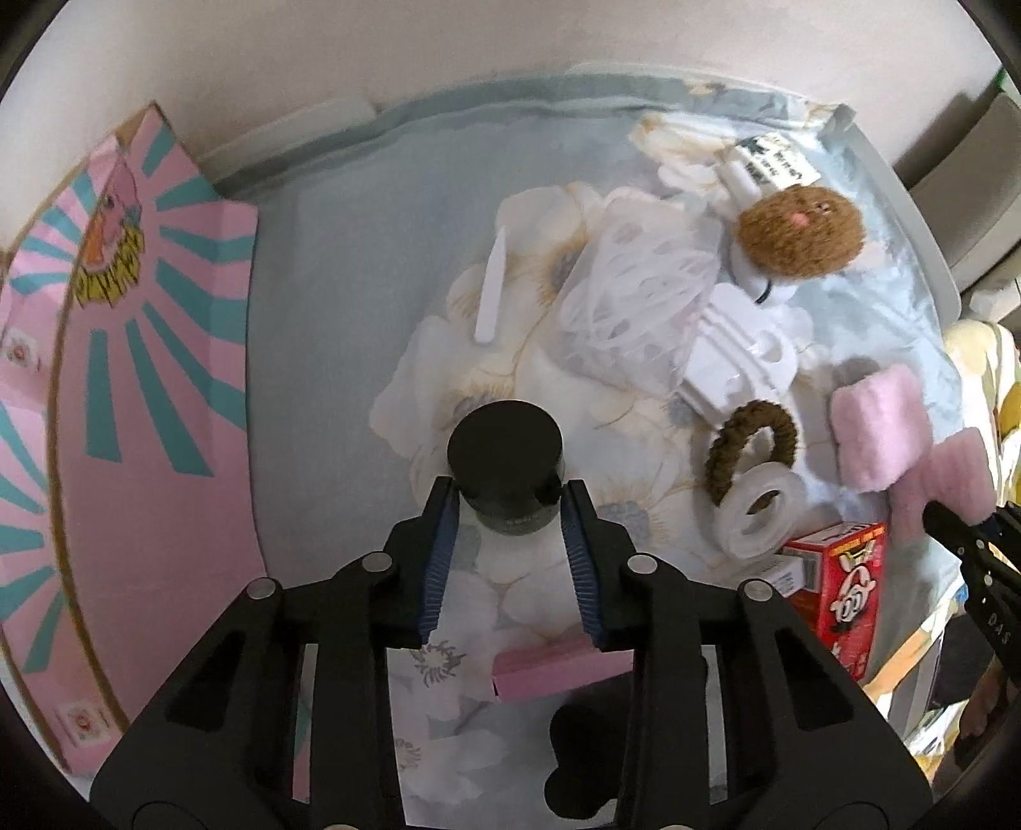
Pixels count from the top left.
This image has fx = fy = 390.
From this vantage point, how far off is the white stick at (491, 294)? Approx. 6.3 inches
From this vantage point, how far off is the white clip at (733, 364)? Approx. 5.9 inches
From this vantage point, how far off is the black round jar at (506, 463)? Approx. 4.6 inches
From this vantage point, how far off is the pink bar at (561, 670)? Approx. 4.5 inches
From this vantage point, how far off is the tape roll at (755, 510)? Approx. 5.3 inches
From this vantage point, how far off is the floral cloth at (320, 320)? Approx. 6.2 inches
